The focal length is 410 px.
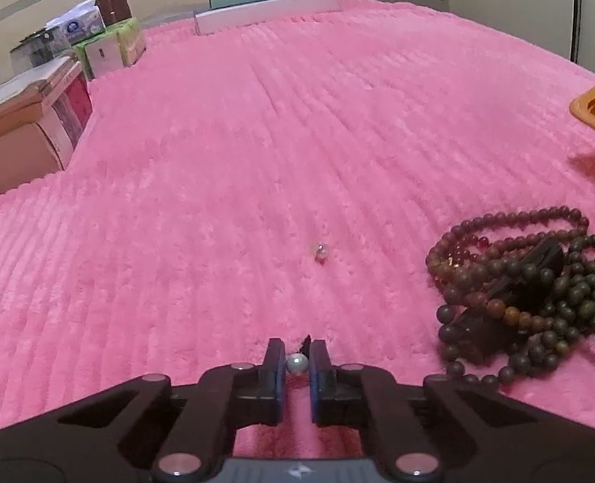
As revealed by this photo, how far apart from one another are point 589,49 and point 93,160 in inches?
61.65

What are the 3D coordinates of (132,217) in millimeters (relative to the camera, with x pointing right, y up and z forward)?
(-122, 18, 282)

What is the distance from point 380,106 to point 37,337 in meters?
0.34

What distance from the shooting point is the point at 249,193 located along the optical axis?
280 mm

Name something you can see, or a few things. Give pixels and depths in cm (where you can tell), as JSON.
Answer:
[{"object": "pink bedspread", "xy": [200, 176], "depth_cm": 31.0}, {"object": "small pearl earring", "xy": [296, 365]}]

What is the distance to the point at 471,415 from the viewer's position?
0.07 metres

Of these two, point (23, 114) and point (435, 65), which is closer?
point (23, 114)

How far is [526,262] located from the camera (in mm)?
164

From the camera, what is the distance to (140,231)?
0.872 ft

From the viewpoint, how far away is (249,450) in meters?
0.14

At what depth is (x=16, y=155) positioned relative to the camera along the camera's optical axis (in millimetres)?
356

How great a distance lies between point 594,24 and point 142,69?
1.44 meters

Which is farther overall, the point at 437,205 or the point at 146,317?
the point at 437,205

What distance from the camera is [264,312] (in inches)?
7.70

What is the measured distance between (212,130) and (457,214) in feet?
0.82

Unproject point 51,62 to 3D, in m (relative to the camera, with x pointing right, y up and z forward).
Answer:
(-0.348, 0.255, 0.457)

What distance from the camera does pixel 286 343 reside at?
0.587 feet
